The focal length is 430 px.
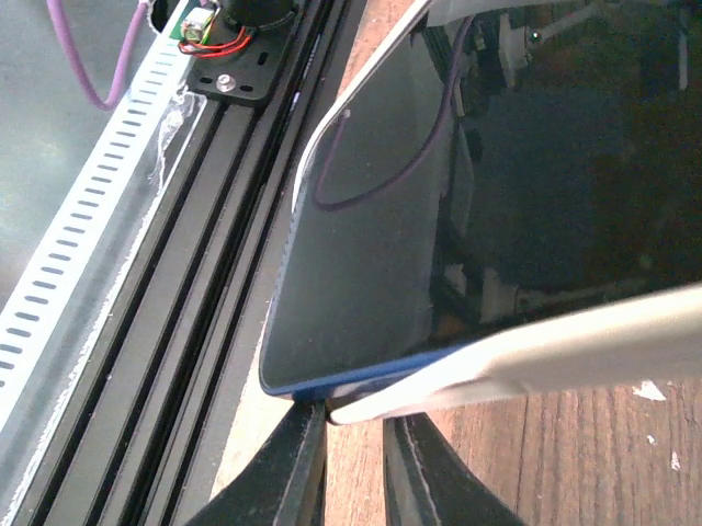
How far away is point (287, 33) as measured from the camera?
373mm

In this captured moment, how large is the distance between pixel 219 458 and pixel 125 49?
13.51 inches

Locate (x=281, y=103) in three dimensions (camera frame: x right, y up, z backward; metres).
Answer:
(-0.057, 0.134, -0.357)

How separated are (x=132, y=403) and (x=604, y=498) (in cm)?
29.4

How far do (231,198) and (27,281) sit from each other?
0.494 feet

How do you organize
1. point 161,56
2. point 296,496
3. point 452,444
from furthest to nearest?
point 161,56, point 452,444, point 296,496

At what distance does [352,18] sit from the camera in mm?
399

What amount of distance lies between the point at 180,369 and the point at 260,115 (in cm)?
21.1

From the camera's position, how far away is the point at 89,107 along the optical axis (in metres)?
0.352

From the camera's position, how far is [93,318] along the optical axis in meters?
0.285

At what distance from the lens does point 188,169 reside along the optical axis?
331 millimetres

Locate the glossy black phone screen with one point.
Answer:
(516, 197)

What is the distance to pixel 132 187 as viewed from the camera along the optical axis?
0.323 m

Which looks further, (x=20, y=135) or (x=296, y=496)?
(x=20, y=135)

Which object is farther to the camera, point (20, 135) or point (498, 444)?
point (20, 135)

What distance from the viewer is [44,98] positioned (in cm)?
35.6

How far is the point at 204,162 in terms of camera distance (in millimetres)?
339

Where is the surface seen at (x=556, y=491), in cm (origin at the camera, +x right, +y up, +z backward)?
(12.4, -13.7, -25.4)
